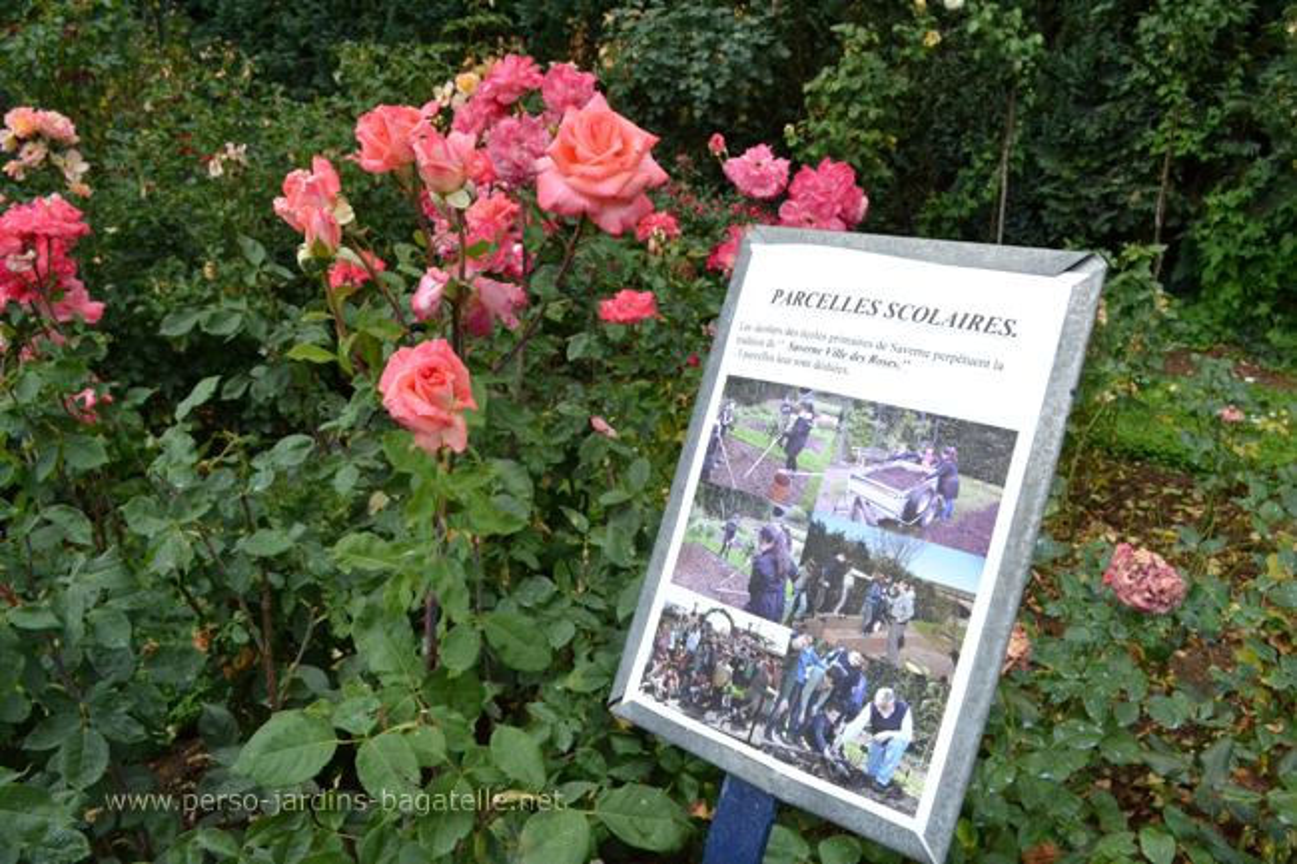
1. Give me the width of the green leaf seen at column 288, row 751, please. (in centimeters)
~4 cm
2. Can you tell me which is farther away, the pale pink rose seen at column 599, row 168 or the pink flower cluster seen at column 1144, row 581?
The pink flower cluster
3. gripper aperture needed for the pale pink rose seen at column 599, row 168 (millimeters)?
~90 mm
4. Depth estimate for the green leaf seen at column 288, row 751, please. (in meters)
~0.72 m
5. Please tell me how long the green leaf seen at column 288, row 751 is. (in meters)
~0.07 m
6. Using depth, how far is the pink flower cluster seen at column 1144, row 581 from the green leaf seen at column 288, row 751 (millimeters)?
~655 mm
